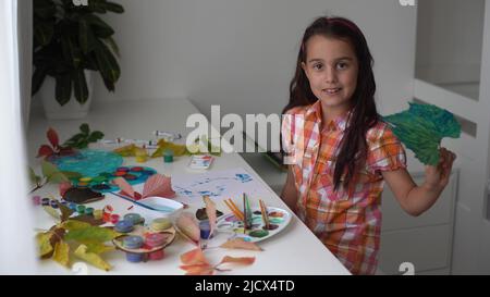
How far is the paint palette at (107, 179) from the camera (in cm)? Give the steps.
Opposite edges: (74, 185), (156, 170)
True size ~ 21.0 cm
Apparent size = sqrt((156 - 74)**2 + (185 - 170)**2) = 83 px
Focal length ~ 670 px
Distance = focal length * true size / apparent size = 670 * 21.0 / 83 = 169.5 cm
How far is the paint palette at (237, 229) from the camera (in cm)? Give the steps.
Opposite edges: (217, 231), (292, 217)
True size ~ 15.8 cm
Apparent size = sqrt((292 - 217)**2 + (231 - 217)**2) = 76 px
Distance = focal length * true size / apparent size = 670 * 15.8 / 76 = 139.3 cm
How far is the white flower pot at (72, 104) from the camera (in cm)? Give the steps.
Opposite edges: (39, 93), (92, 93)
True size ~ 18.4 cm
Apparent size = 92 - 39 = 53 px
Distance = focal length * true size / apparent size = 670 * 18.4 / 53 = 232.6 cm
